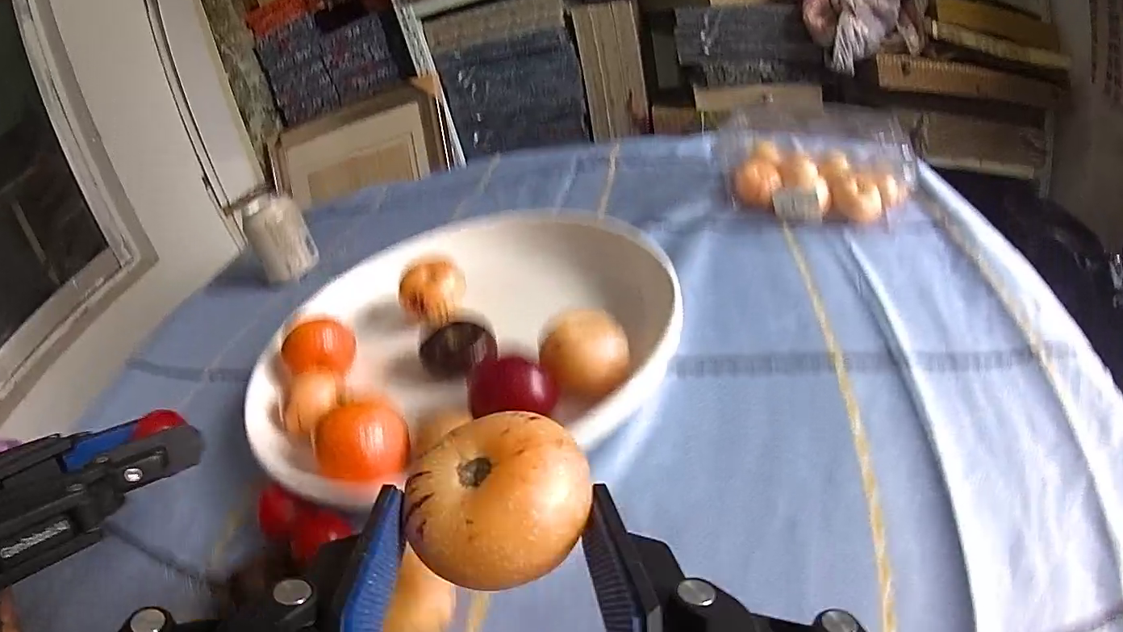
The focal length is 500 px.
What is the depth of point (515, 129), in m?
1.286
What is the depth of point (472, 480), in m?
0.112
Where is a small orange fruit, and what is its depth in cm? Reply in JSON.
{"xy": [362, 440], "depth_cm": 20.8}
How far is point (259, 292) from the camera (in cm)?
49.8
